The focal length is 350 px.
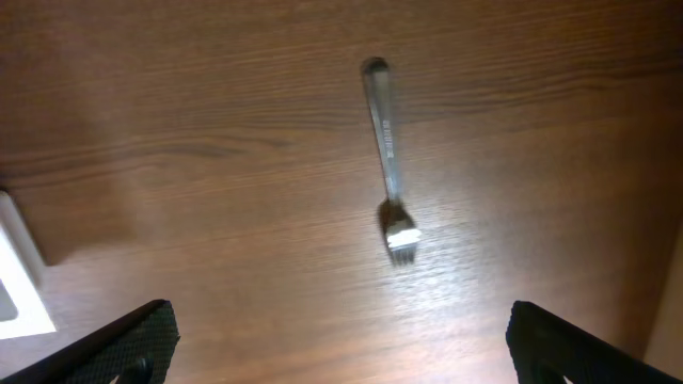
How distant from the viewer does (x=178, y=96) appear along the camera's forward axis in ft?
0.842

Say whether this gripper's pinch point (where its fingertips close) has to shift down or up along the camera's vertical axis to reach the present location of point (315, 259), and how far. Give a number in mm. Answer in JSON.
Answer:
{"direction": "down", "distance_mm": 29}

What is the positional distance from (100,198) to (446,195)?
29.1cm

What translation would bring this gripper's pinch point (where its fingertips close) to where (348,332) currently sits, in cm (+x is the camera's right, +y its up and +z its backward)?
(1.1, -11.1, -26.1)

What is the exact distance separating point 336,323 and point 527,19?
31.5 centimetres

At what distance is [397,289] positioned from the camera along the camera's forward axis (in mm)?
342

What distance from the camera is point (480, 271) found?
1.127 feet

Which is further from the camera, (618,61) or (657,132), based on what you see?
(657,132)

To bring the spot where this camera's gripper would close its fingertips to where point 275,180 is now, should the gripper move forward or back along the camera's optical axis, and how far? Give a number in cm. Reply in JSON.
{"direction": "forward", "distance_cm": 19.3}

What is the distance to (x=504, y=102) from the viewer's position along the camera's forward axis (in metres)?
0.282

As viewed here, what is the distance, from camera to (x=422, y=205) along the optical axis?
30.9cm

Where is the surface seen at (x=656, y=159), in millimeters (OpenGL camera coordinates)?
(293, 29, -315)

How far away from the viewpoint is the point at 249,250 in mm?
310

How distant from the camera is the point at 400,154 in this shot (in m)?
0.290

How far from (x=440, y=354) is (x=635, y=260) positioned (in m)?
0.227

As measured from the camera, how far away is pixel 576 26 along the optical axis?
0.868ft

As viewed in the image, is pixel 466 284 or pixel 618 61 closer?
pixel 618 61

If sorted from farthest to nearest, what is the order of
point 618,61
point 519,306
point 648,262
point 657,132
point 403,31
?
point 648,262
point 657,132
point 618,61
point 403,31
point 519,306

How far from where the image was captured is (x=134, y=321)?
0.256 ft

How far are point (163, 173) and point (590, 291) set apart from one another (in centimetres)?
43.8

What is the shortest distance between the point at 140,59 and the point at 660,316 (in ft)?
1.900

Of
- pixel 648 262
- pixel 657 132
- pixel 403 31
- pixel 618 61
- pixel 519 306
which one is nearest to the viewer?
pixel 519 306

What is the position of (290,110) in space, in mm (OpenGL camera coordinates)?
(-37, 62, -268)

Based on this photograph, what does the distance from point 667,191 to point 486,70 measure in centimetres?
22.9

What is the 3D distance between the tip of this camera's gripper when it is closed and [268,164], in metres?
0.204

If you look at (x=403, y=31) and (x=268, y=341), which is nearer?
(x=403, y=31)

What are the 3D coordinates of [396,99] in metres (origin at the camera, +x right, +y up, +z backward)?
(0.046, 0.072, -0.273)
